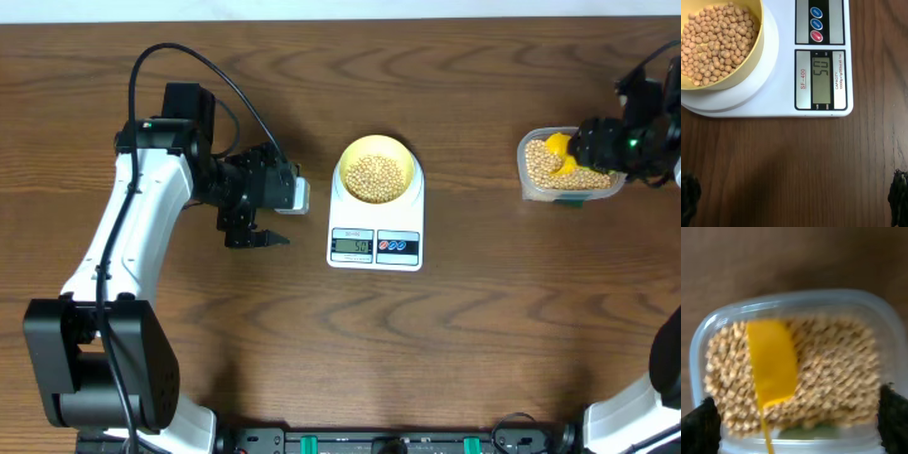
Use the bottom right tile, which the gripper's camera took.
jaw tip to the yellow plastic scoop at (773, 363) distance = 0.059m.
